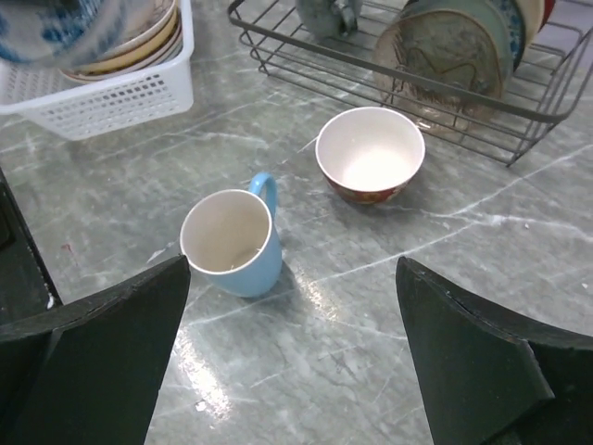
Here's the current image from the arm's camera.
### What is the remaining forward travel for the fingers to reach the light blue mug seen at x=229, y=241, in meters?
0.145 m

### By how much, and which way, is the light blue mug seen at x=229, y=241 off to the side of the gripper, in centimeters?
left 7.3 cm

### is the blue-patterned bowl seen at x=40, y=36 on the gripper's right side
no

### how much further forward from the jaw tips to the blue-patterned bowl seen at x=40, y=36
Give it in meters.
0.182 m

